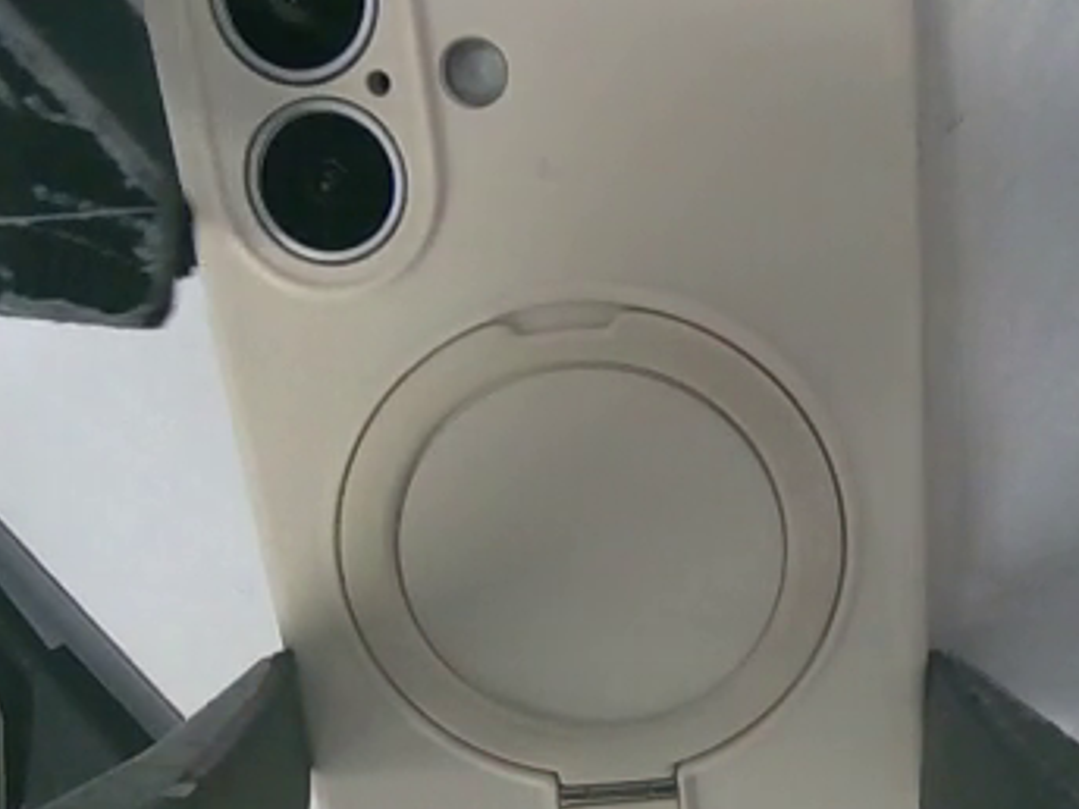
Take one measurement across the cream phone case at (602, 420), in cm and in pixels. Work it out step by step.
True span: about 7.2 cm
Edge pixels: (243, 445), (919, 398)
Apparent span = sqrt((919 - 243)^2 + (445 - 398)^2) = 678 px
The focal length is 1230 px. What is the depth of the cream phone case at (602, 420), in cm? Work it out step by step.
Distance from the camera = focal length * true span / apparent span = 1230 * 7.2 / 678 = 13.1 cm
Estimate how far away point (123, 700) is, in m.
0.31
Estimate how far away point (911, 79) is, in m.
0.12
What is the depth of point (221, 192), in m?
0.12
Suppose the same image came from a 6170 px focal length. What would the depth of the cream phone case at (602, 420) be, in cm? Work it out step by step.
Distance from the camera = focal length * true span / apparent span = 6170 * 7.2 / 678 = 65.5 cm
